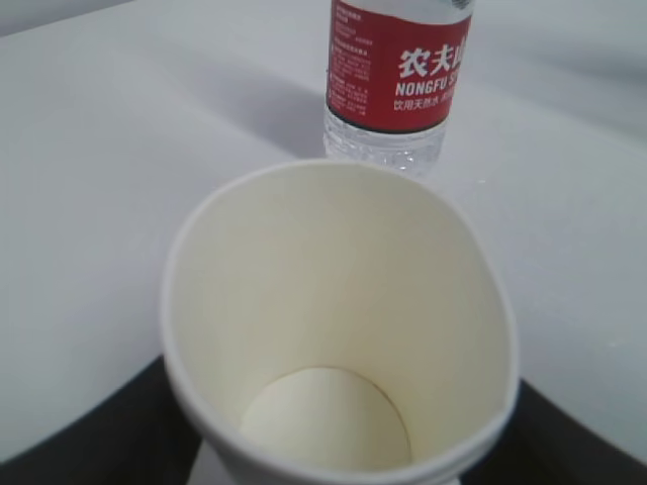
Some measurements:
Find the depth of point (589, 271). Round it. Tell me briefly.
About 9 inches from the camera.
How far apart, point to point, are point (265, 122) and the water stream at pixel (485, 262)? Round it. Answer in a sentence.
I can't see the water stream here.
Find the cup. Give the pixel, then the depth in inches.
(334, 333), 6 inches
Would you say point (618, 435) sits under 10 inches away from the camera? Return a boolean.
true
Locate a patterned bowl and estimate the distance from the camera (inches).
No patterned bowl in view, so I can't say.
